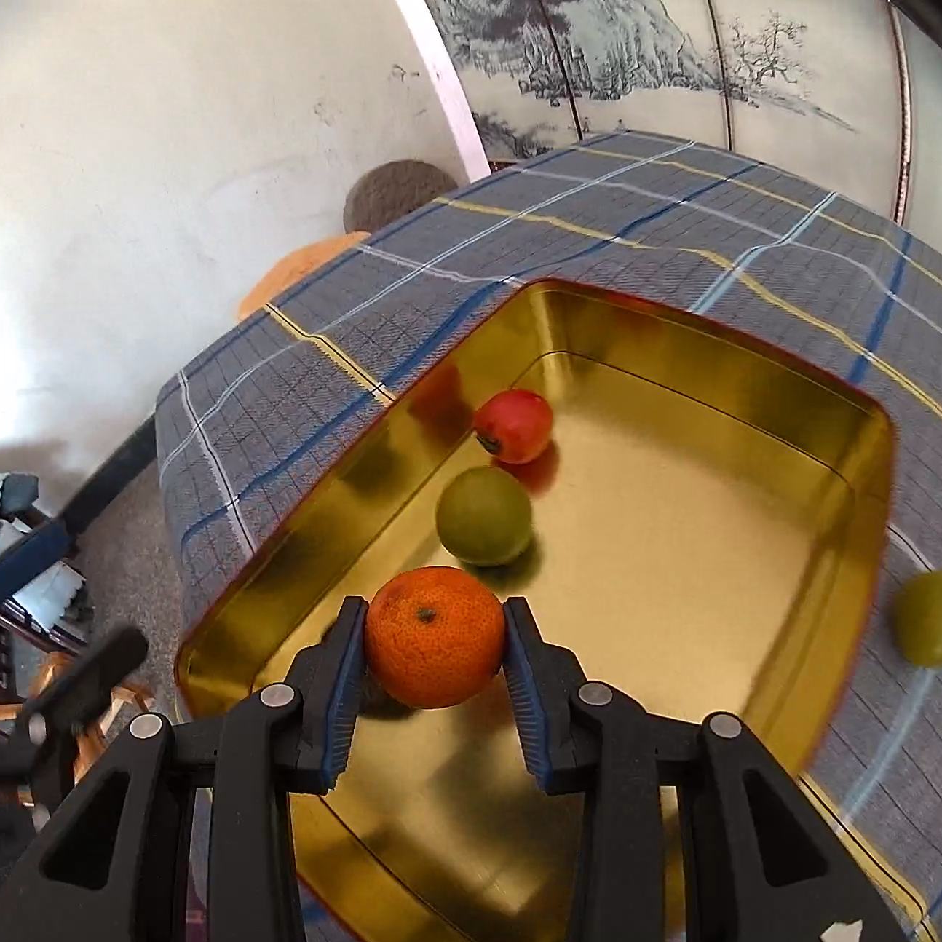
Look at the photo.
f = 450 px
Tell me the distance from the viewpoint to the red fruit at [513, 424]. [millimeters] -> approx. 175 mm
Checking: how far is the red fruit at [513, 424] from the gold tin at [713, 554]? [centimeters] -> approx. 9.4 cm
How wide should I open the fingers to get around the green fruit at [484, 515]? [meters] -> approx. 0.036 m
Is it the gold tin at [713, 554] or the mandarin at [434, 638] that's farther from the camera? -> the gold tin
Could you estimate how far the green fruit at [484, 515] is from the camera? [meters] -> approx. 0.156 m
